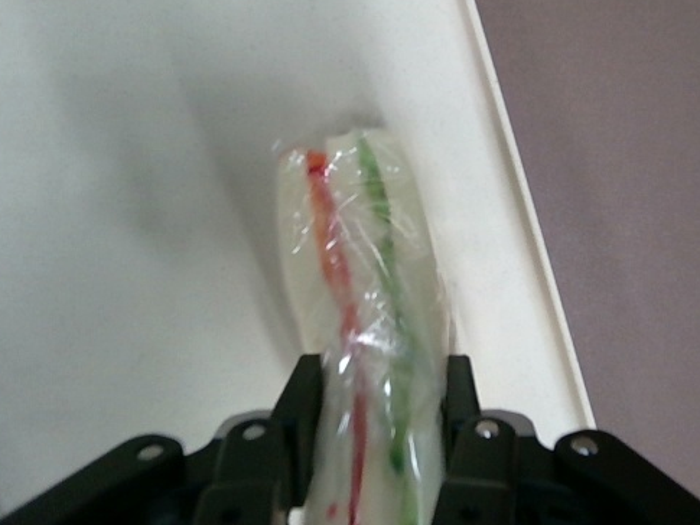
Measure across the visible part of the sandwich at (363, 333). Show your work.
Actual size ≈ 4.2 cm
Opposite edges: (303, 338), (448, 326)
Size in the image = √((448 - 303)² + (338 - 326)²) = 145 px
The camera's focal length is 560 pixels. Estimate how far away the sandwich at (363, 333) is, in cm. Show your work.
Depth = focal length × actual size / size in the image = 560 × 4.2 / 145 = 16.2 cm
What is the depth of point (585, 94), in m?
0.228
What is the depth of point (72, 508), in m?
0.086
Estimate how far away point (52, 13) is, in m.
0.220
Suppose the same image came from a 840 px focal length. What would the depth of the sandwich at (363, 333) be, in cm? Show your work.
Depth = focal length × actual size / size in the image = 840 × 4.2 / 145 = 24.3 cm
